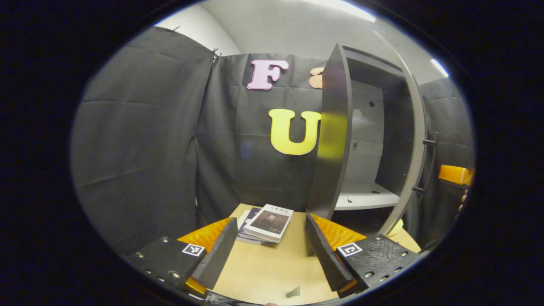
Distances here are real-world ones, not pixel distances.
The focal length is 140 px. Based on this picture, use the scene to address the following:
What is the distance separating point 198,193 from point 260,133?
74.0cm

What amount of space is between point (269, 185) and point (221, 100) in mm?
779

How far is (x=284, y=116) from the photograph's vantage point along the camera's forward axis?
2.822 feet

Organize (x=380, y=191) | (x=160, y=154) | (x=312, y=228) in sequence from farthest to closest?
1. (x=160, y=154)
2. (x=380, y=191)
3. (x=312, y=228)

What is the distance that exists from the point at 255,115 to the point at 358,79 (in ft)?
2.330

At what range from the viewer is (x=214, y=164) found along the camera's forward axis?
0.933 metres

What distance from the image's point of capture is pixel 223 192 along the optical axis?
94.9cm

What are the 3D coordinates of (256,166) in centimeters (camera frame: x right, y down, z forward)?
(-10.1, 8.3, 91.2)

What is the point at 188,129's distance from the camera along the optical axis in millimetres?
814

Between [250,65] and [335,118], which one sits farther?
[250,65]

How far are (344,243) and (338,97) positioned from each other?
474 mm

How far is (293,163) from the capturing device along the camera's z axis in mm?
881

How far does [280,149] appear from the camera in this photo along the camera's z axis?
0.879 metres

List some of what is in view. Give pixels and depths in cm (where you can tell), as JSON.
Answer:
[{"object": "wooden table", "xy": [263, 267]}, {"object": "grey cabinet", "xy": [335, 136], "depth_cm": 43.0}, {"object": "small grey scrap", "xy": [293, 292]}]

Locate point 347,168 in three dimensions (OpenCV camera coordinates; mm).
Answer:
(411, 75, 652)

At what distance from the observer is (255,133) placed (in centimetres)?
89.0

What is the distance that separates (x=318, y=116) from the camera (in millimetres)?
824
